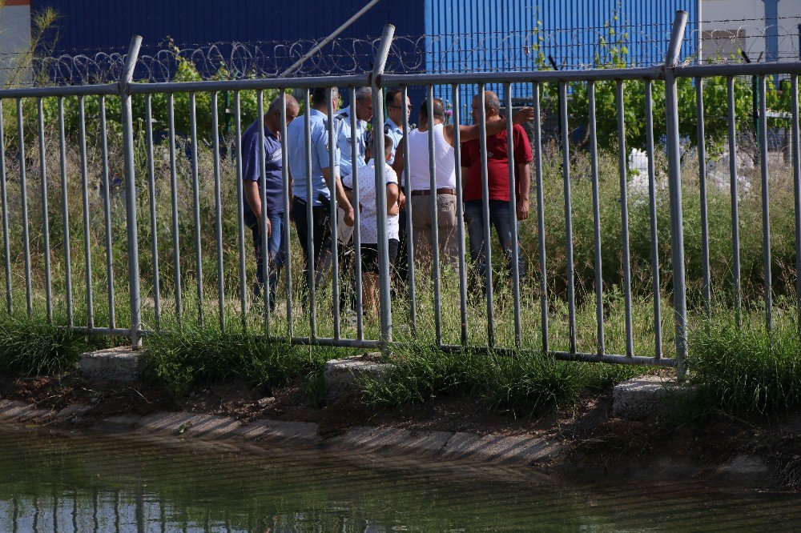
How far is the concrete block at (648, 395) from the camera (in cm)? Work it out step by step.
Edges: (612, 399), (694, 393)
Physical size ≈ 38.2 cm
Size in pixels = sqrt((694 - 612)^2 + (399 - 393)^2) = 82 px
Focal length ≈ 2200 px
Depth = focal length * physical size / size in pixels = 2200 * 38.2 / 82 = 1024.9 cm
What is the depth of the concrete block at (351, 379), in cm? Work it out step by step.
Edges: (324, 384), (392, 365)
Physical size ≈ 37.0 cm
Size in pixels = sqrt((392 - 324)^2 + (384 - 365)^2) = 71 px
Depth = focal length * physical size / size in pixels = 2200 * 37.0 / 71 = 1146.5 cm
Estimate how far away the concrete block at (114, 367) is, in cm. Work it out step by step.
Edges: (78, 362), (139, 369)
Physical size ≈ 36.1 cm
Size in pixels = sqrt((139 - 78)^2 + (369 - 362)^2) = 61 px
Depth = focal length * physical size / size in pixels = 2200 * 36.1 / 61 = 1302.0 cm
